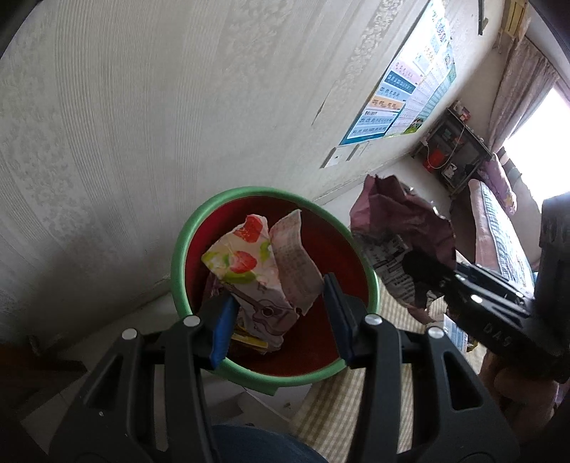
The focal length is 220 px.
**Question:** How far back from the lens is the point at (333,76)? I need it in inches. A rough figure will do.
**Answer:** approx. 13 inches

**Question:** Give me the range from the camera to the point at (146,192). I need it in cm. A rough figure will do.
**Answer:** approx. 28 centimeters

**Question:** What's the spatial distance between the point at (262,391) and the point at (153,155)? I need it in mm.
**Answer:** approx. 304 millimeters

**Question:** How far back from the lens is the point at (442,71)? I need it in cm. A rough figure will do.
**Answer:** approx. 65 centimeters

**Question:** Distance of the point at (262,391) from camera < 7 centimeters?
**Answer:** nope

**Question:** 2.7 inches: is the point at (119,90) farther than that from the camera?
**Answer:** yep

